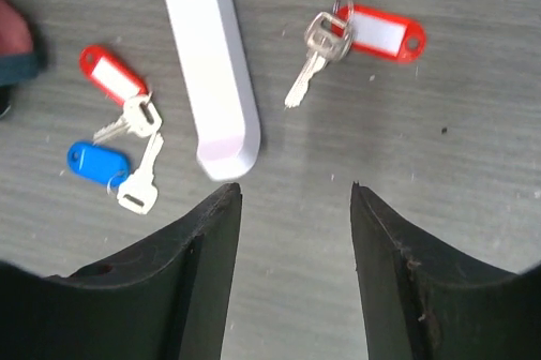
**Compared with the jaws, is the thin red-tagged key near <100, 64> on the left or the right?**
Left

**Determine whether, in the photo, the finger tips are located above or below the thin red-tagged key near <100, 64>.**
Below

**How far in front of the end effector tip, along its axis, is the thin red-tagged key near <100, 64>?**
11.4 cm

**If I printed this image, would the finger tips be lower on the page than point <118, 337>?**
No

